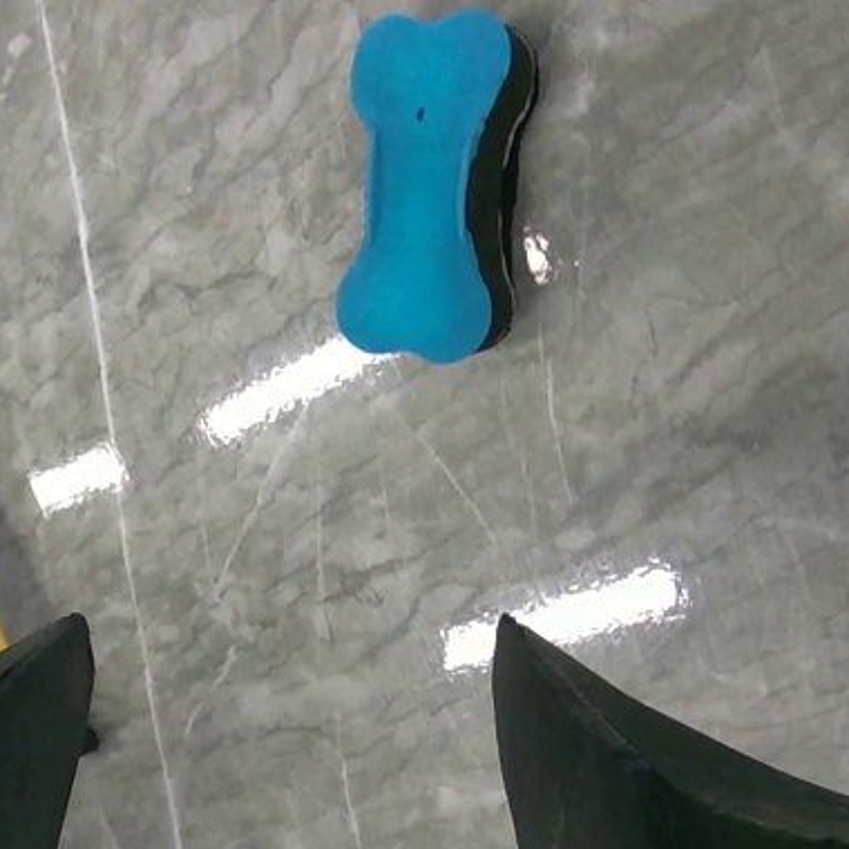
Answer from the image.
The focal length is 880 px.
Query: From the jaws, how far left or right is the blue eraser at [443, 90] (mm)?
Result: Roughly 30 millimeters right for the blue eraser at [443, 90].
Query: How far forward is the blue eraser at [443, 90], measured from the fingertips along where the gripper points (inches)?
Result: That'd be 4.2 inches.
